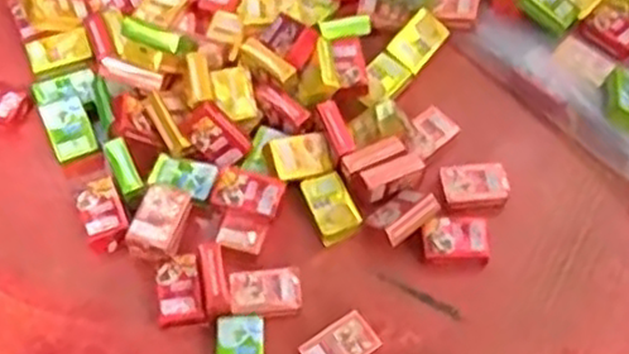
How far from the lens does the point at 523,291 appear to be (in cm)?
30.7

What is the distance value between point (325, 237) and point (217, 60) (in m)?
0.089

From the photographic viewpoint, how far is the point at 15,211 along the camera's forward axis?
0.320 m

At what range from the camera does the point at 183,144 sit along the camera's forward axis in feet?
1.053

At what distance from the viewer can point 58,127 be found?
1.069 feet

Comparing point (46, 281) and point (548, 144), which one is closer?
point (46, 281)

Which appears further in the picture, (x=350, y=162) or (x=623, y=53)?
(x=623, y=53)

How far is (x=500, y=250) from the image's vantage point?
314 mm

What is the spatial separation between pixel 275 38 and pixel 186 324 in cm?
12.2

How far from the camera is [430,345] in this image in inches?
11.59

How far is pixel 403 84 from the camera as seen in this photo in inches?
13.77

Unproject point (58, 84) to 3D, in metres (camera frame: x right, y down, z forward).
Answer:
(-0.105, -0.038, 0.341)

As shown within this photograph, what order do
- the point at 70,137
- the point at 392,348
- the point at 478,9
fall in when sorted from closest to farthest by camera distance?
1. the point at 392,348
2. the point at 70,137
3. the point at 478,9

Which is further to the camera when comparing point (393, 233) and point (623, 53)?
point (623, 53)

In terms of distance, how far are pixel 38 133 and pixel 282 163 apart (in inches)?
4.06

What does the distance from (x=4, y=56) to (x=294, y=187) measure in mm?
144

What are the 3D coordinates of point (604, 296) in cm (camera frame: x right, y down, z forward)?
(11.0, 4.5, 30.8)

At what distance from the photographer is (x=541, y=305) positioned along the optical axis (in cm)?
30.5

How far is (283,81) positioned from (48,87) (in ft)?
0.319

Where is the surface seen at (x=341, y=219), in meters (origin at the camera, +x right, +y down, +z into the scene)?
(0.010, 0.016, 0.311)

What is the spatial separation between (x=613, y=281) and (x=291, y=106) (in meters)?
0.143

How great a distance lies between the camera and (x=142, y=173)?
0.326 meters

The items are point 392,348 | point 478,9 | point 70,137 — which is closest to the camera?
point 392,348
